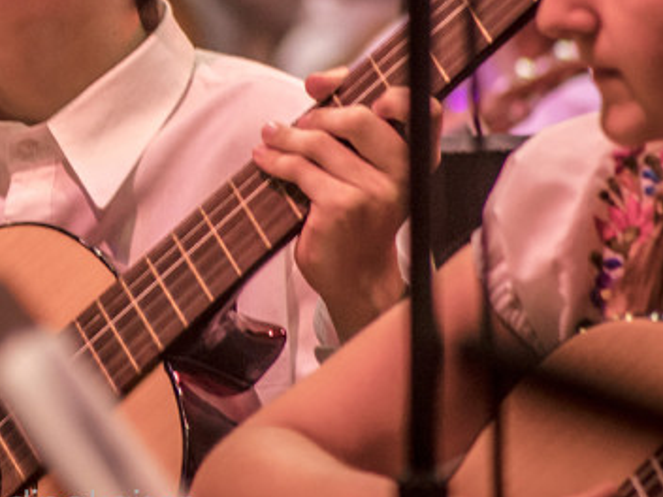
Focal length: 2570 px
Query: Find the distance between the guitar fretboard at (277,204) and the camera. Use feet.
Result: 4 feet
